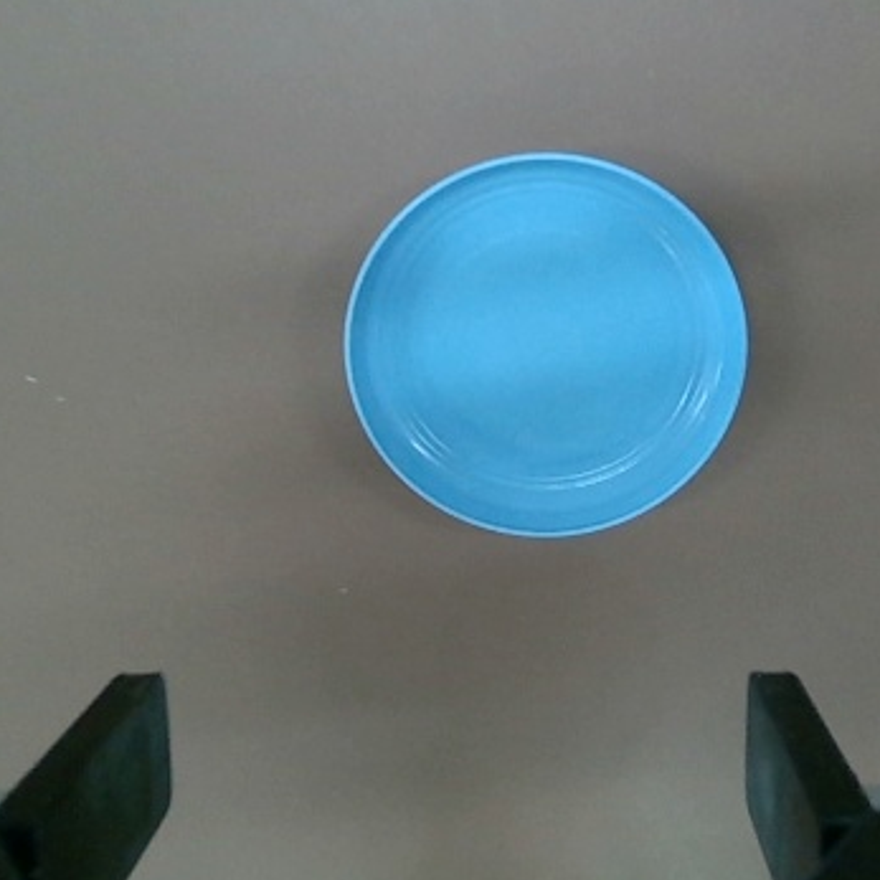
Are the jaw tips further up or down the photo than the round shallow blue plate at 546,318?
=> down
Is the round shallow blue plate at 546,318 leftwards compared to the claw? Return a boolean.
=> false
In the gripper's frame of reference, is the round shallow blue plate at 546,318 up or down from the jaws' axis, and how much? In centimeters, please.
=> 3.5 up
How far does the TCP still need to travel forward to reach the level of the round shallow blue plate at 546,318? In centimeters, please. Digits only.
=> 33.7
